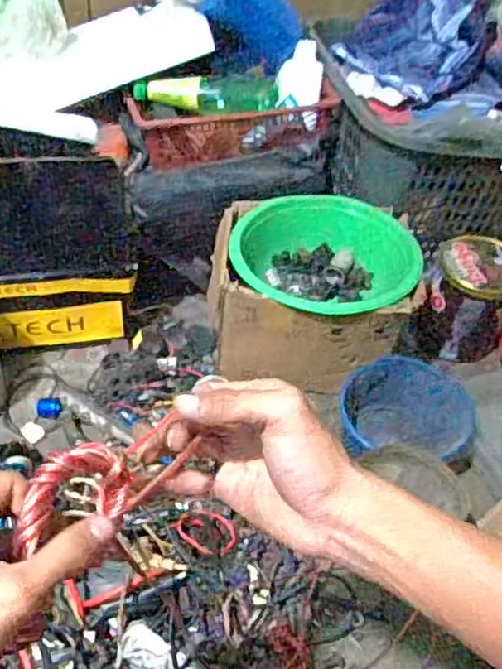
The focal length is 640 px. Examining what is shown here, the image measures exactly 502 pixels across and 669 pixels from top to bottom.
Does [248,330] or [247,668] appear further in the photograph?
[248,330]

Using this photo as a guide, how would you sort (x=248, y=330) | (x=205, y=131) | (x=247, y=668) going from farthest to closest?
(x=205, y=131), (x=248, y=330), (x=247, y=668)

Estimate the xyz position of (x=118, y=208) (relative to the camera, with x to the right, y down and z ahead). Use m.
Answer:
(-0.198, -0.177, 0.975)

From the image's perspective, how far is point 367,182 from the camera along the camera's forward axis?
1.121 metres

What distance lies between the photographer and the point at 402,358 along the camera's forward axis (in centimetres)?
105.1

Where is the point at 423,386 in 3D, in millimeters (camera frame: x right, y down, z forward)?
(268, 89, 1033)

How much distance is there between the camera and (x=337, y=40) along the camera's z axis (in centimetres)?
131.2

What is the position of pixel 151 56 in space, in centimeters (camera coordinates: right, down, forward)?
(-15.6, -40.9, 105.2)

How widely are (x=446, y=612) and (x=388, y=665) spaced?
511 mm

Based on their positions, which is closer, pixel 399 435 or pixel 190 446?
pixel 190 446

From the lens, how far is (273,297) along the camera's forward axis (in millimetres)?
915

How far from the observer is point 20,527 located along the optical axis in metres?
0.297

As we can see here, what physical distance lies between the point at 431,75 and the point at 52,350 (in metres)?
0.796

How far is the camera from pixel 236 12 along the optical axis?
41.71 inches

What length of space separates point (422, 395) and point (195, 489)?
71.8 centimetres

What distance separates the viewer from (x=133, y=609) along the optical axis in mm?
701

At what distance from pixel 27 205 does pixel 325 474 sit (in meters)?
0.760

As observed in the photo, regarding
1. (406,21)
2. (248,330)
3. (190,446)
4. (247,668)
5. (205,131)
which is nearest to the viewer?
(190,446)

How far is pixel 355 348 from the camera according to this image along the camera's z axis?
0.980 metres

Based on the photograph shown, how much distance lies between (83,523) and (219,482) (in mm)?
103

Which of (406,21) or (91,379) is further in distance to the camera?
(406,21)

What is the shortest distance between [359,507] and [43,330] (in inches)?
32.70

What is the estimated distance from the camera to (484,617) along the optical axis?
310mm
